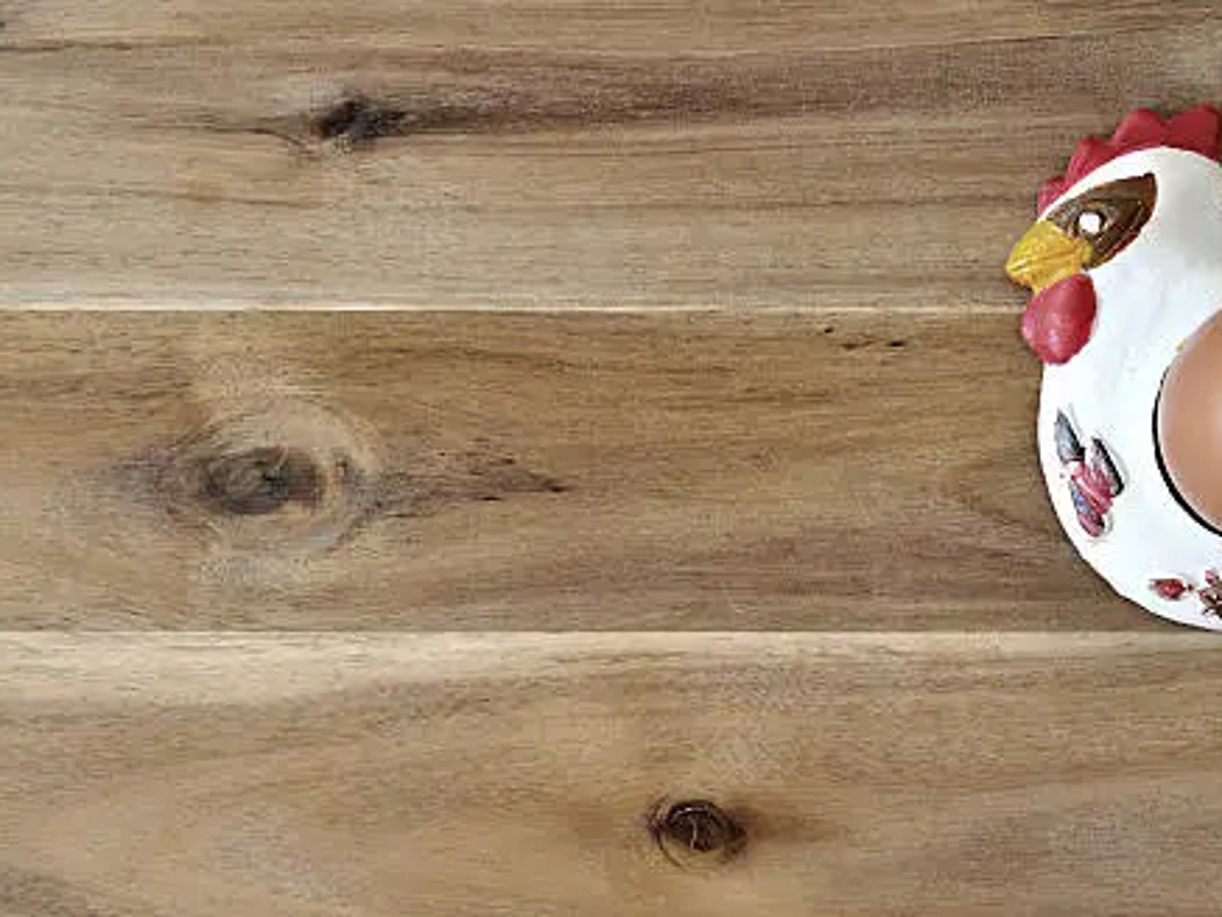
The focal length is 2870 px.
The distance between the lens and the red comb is 20 inches.
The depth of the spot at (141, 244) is 20 inches.
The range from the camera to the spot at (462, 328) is 20 inches.
